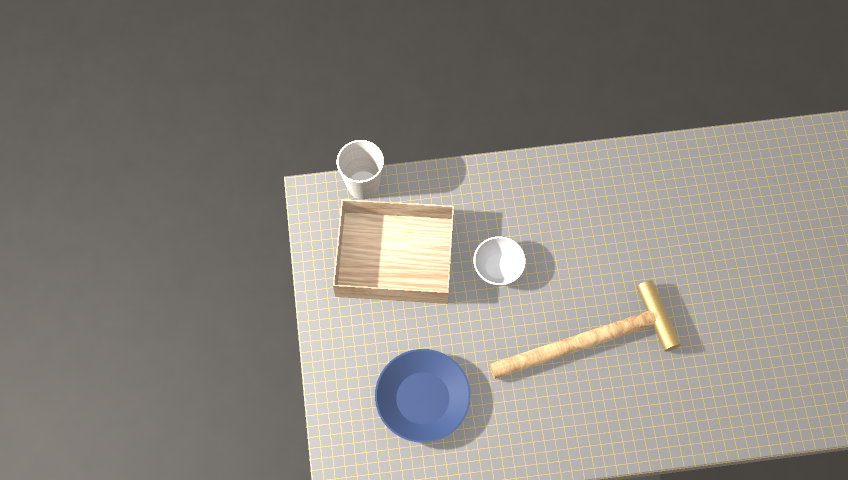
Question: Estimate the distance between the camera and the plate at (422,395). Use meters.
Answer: The distance between the lens and the plate at (422,395) is 1.76 m.

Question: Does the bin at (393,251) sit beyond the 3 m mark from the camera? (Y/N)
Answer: N

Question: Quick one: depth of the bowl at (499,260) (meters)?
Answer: The camera's distance to the bowl at (499,260) comes out to 1.85 m.

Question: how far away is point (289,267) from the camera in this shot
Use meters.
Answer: Looking through the camera, point (289,267) is about 2.50 m away.

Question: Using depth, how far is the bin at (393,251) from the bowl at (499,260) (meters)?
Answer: The straight-line distance between the bin at (393,251) and the bowl at (499,260) is 0.17 m.

